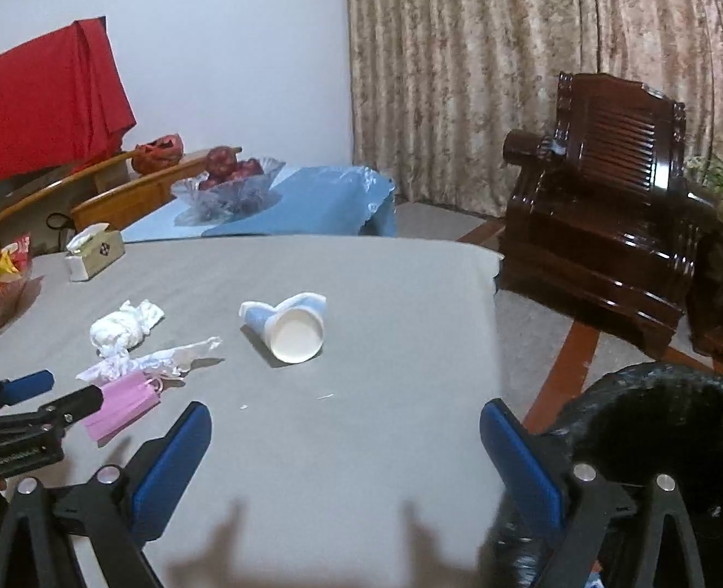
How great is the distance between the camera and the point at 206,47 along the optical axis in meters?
1.349

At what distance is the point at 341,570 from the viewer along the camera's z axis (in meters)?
0.138

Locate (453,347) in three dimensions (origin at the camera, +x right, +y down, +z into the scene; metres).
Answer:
(0.084, 0.048, 0.295)

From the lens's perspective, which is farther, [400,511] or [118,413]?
[118,413]

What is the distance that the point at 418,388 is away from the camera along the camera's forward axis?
0.257 metres

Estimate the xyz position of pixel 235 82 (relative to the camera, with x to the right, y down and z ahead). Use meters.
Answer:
(-0.718, -1.248, 1.578)

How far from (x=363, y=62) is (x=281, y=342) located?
2539 mm

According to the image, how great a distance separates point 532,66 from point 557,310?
135.7cm

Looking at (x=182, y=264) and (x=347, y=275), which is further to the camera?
(x=182, y=264)

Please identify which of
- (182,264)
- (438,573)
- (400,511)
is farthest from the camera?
(182,264)

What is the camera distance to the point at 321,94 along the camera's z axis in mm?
2081

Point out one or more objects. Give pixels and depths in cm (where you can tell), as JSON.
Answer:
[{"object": "cup", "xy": [290, 330], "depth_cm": 27.4}, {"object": "black-lined bin", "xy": [673, 442]}, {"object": "mask", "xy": [124, 407], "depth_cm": 21.6}]

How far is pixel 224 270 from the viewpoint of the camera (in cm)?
45.0

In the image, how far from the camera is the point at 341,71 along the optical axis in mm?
2139

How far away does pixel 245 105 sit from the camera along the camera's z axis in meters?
1.695

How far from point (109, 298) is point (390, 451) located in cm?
46.8

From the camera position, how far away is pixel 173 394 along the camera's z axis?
25.4cm

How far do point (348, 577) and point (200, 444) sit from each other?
0.122m
